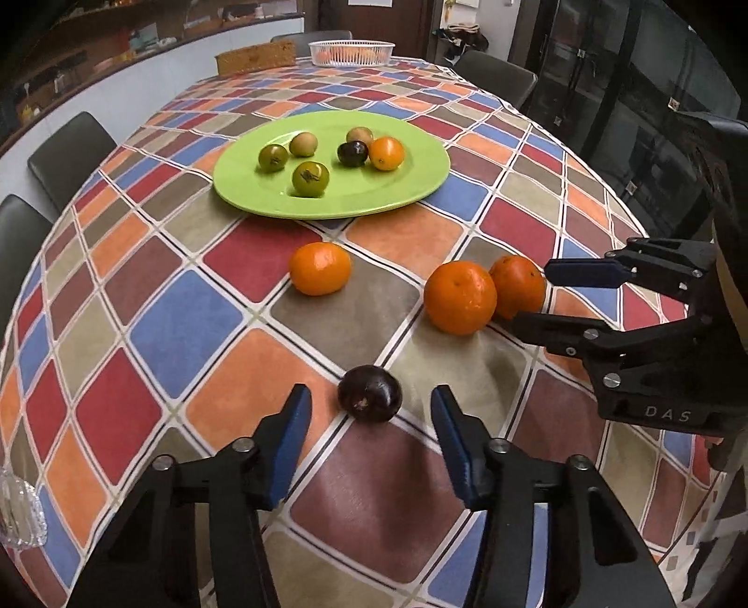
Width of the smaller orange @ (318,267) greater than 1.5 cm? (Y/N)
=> Y.
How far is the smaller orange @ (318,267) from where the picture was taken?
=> 14.8 cm.
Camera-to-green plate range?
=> 21.7 cm.
